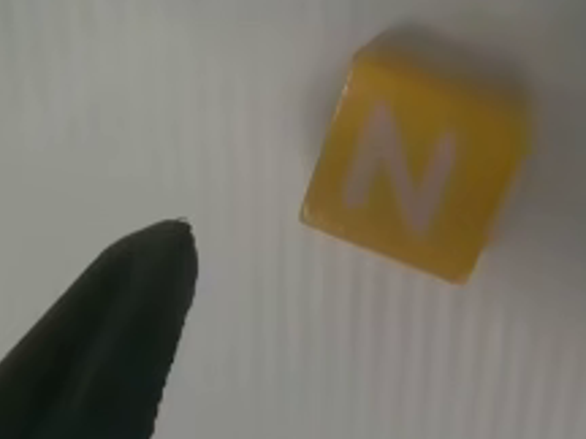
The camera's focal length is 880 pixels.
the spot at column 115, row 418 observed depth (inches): 3.9
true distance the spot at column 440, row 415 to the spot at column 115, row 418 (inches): 3.4
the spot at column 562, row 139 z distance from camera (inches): 5.7
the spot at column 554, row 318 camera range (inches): 6.1
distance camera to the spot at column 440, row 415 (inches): 6.6
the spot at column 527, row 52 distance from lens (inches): 5.5
